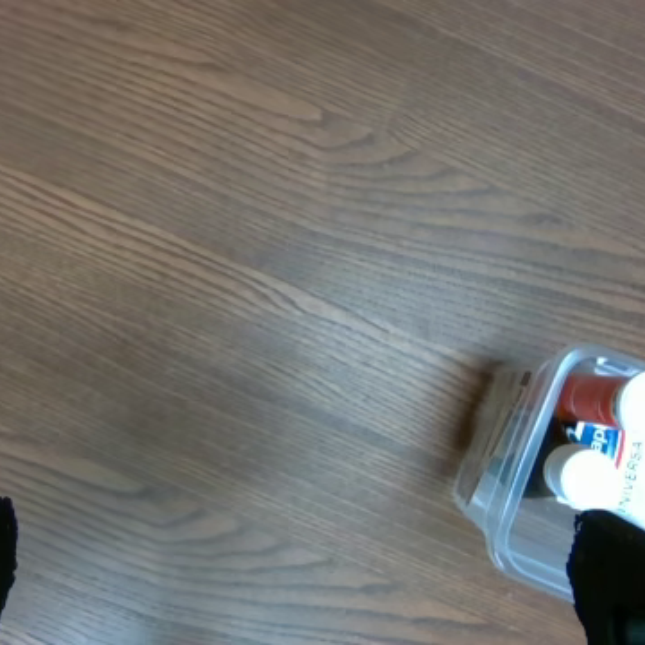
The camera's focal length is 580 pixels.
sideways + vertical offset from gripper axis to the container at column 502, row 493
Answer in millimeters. 113 mm to the right, 145 mm down.
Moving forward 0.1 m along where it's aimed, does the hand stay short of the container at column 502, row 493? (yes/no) Yes.
